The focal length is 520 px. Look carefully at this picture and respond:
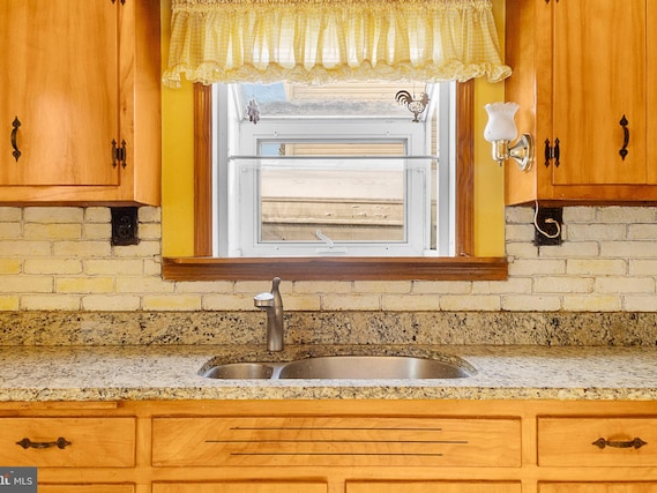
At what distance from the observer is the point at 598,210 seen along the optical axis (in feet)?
6.38

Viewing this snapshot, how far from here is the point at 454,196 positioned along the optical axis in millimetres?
2035

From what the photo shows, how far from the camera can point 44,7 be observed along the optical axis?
1.62m

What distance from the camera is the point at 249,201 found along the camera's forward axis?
2134 millimetres

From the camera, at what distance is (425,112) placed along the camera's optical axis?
2.14m

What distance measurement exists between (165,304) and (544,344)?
1408 millimetres

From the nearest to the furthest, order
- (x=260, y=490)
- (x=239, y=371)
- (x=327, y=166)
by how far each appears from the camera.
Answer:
(x=260, y=490)
(x=239, y=371)
(x=327, y=166)

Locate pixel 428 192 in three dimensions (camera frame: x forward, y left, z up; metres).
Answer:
(2.13, -0.41, 0.22)

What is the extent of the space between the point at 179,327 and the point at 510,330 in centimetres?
122

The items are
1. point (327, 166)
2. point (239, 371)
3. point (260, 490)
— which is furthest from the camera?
point (327, 166)

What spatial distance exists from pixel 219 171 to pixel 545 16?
1.26m

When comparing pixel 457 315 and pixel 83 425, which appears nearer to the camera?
pixel 83 425

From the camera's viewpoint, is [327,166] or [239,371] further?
[327,166]

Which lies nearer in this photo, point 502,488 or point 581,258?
point 502,488

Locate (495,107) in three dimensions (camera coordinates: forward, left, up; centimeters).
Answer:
(171, -55, 45)

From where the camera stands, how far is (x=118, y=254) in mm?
1944

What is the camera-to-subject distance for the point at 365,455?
1369 mm

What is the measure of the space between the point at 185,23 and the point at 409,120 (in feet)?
3.07

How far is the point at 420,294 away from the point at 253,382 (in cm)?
80

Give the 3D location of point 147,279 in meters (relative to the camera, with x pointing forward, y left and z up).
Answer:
(1.95, 0.68, -0.12)

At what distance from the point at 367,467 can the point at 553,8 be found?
4.82 ft

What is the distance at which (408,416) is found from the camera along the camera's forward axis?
138cm

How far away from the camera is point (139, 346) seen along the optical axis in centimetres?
190
